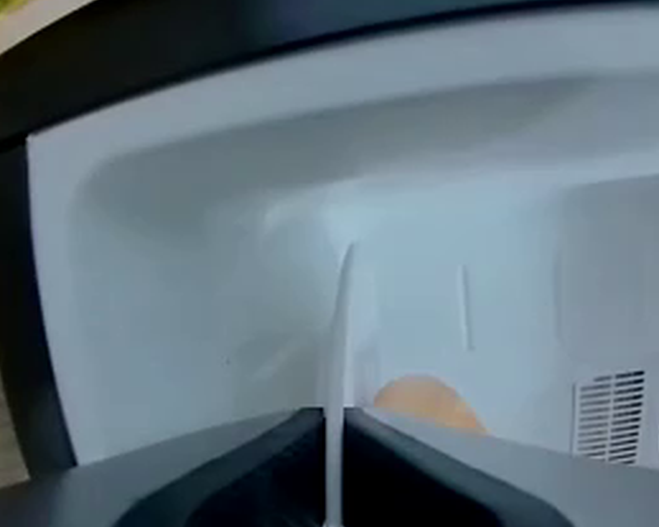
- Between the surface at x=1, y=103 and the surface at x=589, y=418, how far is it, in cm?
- 32.0 cm.
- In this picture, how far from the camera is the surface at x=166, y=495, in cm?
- 6.6 cm.
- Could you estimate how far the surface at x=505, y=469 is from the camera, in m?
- 0.073 m.
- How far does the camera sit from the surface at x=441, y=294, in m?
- 0.237 m.
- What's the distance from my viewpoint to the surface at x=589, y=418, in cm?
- 22.5 cm.
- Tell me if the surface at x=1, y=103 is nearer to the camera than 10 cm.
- Yes.
